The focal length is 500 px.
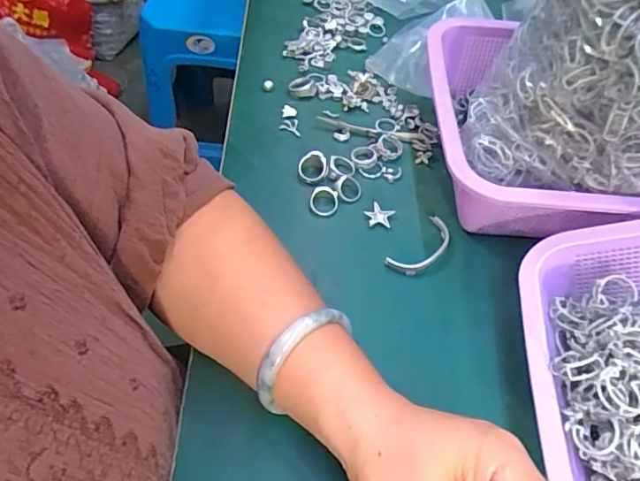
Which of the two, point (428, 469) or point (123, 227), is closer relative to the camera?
point (428, 469)

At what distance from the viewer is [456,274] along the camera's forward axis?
384 mm

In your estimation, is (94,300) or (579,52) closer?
(94,300)

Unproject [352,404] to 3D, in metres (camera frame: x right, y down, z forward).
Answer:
(0.016, 0.079, 0.240)

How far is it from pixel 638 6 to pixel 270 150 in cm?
28.5

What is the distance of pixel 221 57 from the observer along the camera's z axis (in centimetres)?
100.2

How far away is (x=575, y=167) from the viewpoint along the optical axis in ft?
1.117

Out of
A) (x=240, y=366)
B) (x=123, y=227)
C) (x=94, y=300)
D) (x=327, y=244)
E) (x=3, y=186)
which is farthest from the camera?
(x=327, y=244)

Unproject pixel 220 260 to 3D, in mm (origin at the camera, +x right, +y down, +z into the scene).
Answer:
(-59, 12, 292)

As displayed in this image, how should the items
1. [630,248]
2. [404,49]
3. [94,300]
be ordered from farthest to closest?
[404,49] > [630,248] > [94,300]

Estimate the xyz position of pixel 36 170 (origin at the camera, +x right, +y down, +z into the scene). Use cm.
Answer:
(-11.6, -2.9, 20.3)

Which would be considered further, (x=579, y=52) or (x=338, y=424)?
(x=579, y=52)

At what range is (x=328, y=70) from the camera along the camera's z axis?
1.700 ft

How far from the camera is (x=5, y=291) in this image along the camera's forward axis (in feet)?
0.599

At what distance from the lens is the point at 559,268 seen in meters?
0.336

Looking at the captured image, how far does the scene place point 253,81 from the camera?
0.499 metres

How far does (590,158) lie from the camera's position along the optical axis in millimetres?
329

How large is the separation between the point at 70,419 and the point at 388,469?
0.435 ft

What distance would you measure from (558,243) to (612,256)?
0.116 ft

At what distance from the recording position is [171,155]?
283 mm

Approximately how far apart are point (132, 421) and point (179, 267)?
0.098 metres

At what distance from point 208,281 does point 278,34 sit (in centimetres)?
37.1
